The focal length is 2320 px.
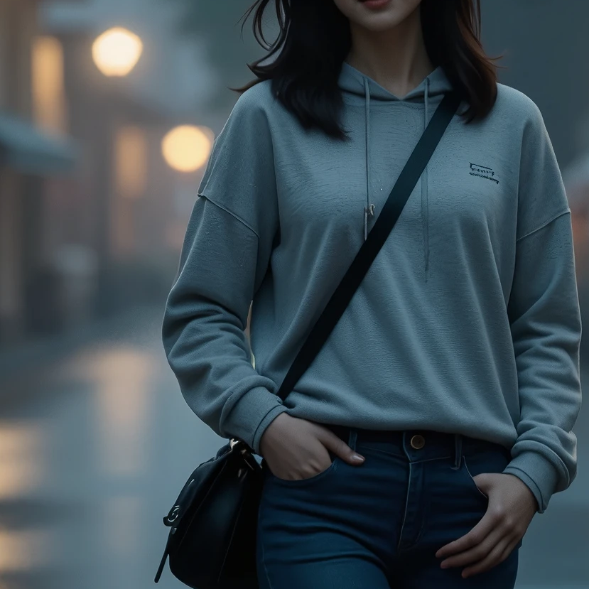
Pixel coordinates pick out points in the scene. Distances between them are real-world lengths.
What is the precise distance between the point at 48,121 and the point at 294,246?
4503 centimetres

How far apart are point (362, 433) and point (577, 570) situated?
7195 mm

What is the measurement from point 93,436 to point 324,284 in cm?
1507

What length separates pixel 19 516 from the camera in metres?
12.7

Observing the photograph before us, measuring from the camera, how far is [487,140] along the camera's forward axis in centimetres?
348

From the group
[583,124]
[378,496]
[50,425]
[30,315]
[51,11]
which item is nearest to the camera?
[378,496]

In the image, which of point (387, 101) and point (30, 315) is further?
point (30, 315)

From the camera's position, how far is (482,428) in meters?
3.34

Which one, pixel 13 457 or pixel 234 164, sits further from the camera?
pixel 13 457

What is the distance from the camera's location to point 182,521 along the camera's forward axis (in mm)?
3458

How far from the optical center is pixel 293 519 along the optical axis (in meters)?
3.31

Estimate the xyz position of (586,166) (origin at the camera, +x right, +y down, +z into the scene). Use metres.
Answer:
(4.33, -1.90, 34.26)

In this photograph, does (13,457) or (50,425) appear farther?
(50,425)

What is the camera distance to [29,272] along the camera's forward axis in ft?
123

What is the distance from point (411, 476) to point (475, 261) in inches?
13.5

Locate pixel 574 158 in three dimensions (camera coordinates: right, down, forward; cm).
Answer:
(690, -337, 5704)

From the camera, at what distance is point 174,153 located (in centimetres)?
4709

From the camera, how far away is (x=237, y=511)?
342 centimetres

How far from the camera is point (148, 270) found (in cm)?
5365

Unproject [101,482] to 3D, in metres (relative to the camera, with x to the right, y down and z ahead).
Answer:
(-1.20, 1.17, 14.52)

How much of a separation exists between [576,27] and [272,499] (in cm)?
4640

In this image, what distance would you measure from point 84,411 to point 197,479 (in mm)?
17911

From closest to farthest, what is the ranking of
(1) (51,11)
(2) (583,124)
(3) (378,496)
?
(3) (378,496), (2) (583,124), (1) (51,11)
